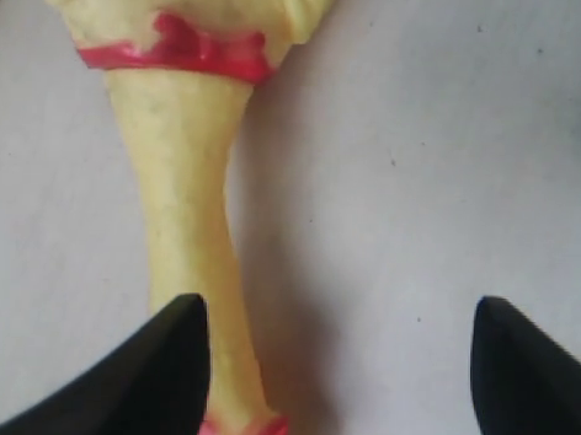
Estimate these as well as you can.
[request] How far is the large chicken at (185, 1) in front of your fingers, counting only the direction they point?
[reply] Approx. 48 mm.
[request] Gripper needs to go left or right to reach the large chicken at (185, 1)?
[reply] Pretty sure it's left.
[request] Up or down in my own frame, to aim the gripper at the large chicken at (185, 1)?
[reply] Go up.
